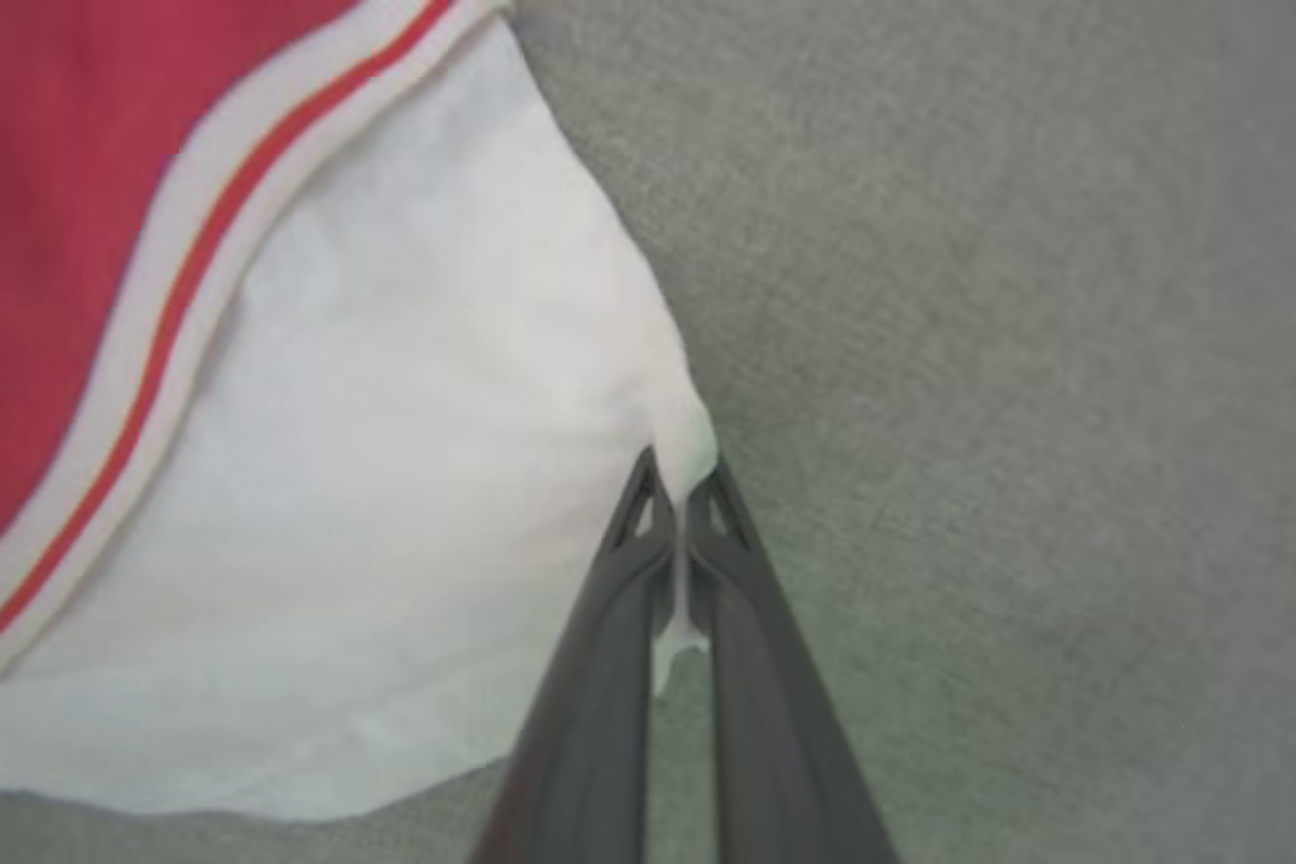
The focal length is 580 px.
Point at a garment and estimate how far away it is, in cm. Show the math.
Location: (414, 373)
Opposite edges: (143, 811), (552, 120)
Size in the image = sqrt((552 - 143)**2 + (811 - 120)**2) = 803 px
Real size ~ 15.2 cm
Depth = focal length * real size / size in the image = 580 * 15.2 / 803 = 11.0 cm
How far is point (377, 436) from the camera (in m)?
0.103
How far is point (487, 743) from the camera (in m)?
0.110
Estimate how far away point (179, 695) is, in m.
0.101
